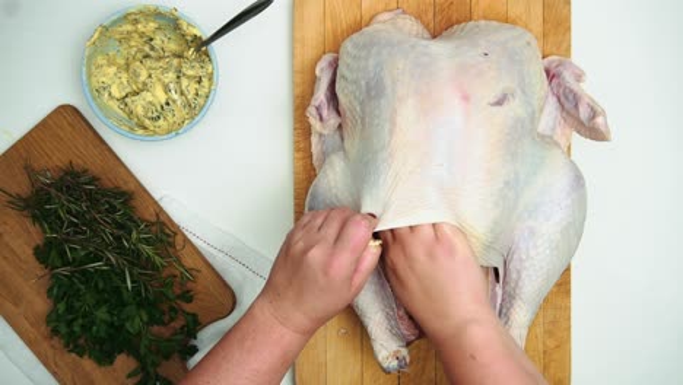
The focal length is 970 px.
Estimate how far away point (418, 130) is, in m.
0.936
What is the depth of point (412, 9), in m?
1.096
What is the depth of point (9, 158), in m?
1.115
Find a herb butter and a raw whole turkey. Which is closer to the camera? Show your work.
Herb butter: at (149, 70), depth: about 104.7 cm
Raw whole turkey: at (456, 156), depth: about 93.9 cm
Depths: 93.9 < 104.7
Answer: raw whole turkey
